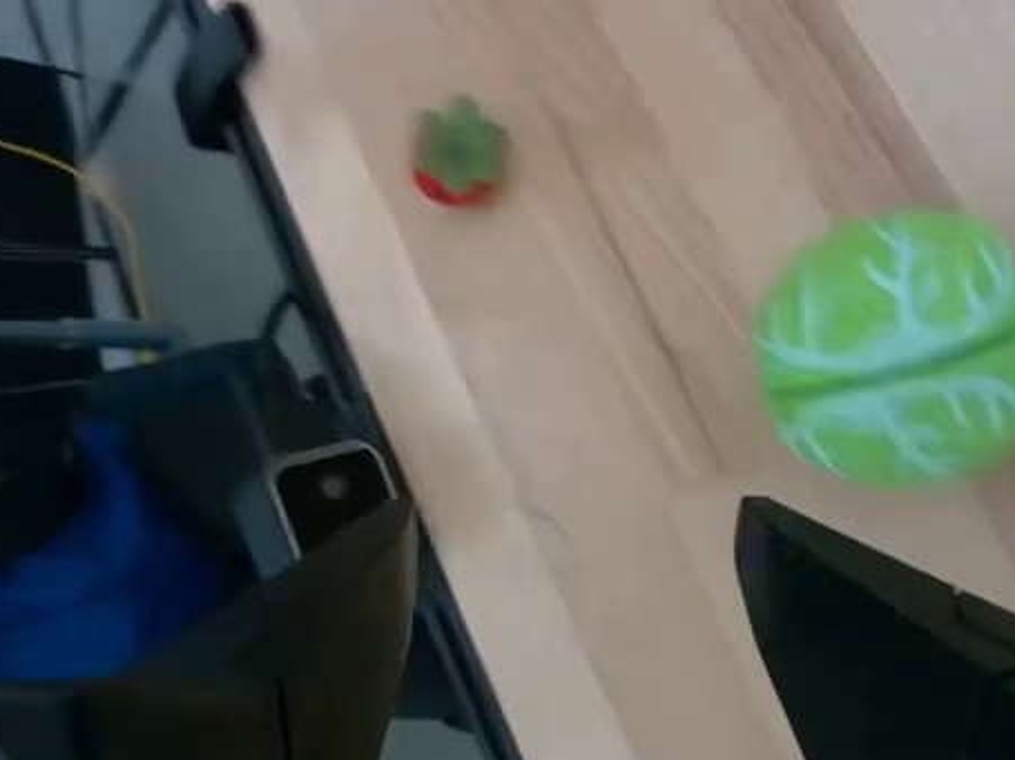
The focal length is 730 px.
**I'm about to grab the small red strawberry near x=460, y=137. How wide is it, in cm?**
2.4

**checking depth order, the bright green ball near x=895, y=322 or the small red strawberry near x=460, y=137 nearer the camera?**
bright green ball

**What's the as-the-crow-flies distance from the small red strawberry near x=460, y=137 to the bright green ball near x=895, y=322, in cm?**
13.2

